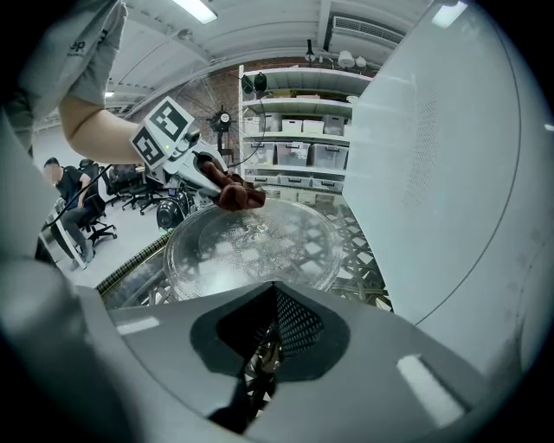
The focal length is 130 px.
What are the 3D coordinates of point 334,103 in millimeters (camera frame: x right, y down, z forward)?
(680, -1365, 1158)

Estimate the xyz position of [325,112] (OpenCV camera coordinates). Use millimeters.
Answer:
(715, -1562, 1516)

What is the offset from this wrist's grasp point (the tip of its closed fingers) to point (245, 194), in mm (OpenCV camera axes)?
(-53, -101, 136)

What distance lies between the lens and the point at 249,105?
4.467ft

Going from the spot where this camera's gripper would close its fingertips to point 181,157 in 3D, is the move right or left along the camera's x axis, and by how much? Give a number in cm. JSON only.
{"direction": "left", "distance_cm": 16.8}

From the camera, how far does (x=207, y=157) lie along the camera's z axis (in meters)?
0.248

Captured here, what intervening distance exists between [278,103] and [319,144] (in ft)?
2.445

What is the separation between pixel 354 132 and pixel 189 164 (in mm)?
376

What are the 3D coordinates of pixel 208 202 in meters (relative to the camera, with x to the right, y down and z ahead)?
(-1.048, -0.248, 1.850)

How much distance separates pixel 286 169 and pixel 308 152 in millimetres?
389

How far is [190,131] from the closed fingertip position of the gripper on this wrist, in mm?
271

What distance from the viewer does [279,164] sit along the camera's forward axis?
1.692m

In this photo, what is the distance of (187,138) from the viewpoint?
19.0 cm

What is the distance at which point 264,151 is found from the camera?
1.567 meters

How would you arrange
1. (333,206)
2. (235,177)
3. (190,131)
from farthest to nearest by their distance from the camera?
(333,206), (235,177), (190,131)

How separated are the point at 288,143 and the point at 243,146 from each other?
1.907 feet

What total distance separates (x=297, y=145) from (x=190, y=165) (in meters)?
1.577

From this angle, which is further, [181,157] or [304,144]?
[304,144]

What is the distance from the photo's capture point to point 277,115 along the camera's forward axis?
1389 millimetres

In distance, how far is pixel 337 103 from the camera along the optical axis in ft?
3.776

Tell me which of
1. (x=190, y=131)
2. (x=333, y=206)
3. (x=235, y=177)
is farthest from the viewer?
(x=333, y=206)

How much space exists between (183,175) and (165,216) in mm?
1275

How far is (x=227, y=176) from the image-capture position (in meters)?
0.248

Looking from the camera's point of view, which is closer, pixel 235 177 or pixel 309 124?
pixel 235 177

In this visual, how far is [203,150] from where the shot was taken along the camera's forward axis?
0.766 ft
